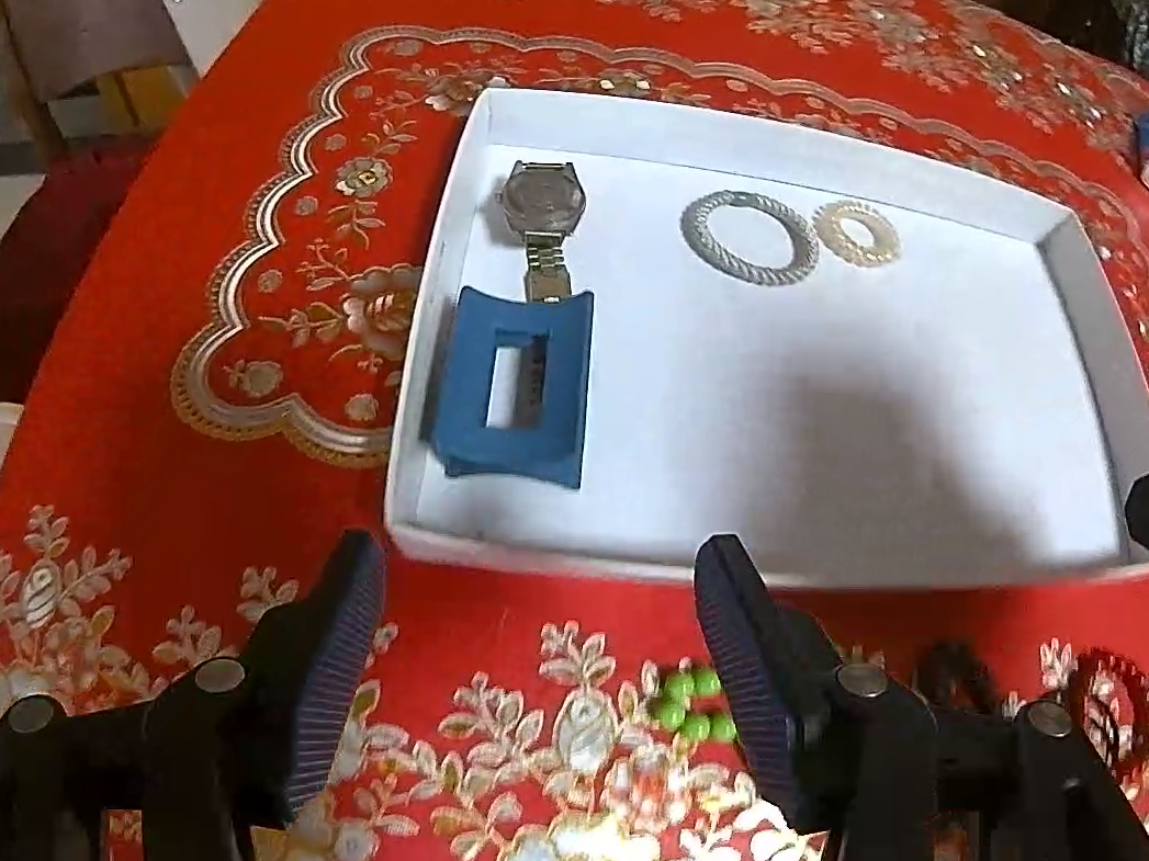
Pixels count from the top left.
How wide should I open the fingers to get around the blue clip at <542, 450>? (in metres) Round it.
0.05 m.
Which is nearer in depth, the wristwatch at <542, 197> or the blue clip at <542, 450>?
The blue clip.
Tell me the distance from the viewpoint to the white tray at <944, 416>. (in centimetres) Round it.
25 cm.
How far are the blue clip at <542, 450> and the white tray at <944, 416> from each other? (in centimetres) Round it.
18 cm.
